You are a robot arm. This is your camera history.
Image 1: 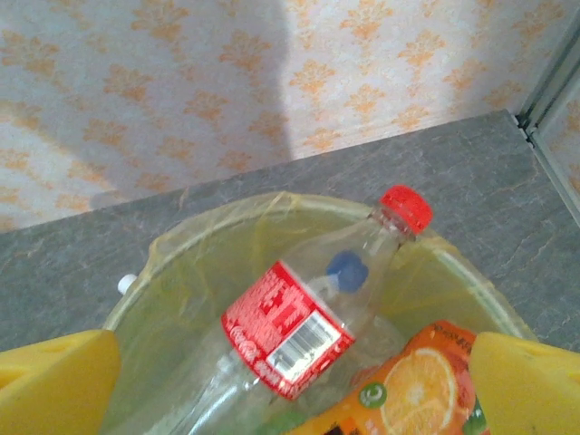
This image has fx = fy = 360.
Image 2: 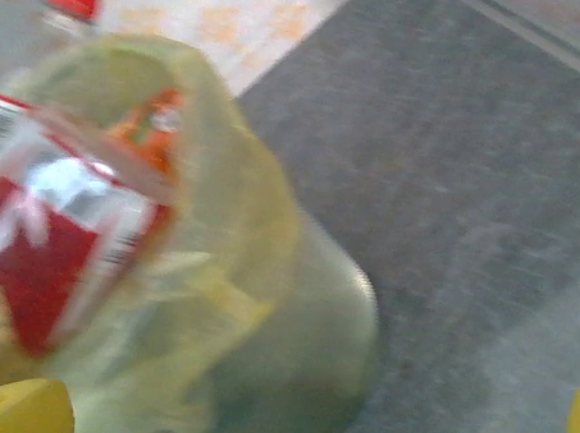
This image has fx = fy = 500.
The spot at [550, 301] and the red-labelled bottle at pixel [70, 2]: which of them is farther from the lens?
The spot at [550, 301].
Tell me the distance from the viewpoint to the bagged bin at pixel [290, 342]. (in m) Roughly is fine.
Around 0.31 m.
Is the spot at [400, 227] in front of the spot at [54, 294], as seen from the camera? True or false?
False.
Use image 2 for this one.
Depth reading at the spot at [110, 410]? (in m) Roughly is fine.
Around 0.19 m.
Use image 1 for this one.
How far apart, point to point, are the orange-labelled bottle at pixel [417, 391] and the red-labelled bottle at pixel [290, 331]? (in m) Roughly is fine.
Around 0.07 m.
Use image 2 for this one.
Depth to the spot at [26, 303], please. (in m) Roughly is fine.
Around 0.19 m.
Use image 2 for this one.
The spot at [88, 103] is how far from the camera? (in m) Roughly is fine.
Around 0.37 m.
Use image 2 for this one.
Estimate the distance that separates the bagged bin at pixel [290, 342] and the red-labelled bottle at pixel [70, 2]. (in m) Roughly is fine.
Around 0.25 m.
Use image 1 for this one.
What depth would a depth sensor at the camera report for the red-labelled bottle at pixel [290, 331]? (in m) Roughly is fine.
Around 0.17 m.
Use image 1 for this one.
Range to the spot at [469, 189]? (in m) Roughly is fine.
Around 0.52 m.
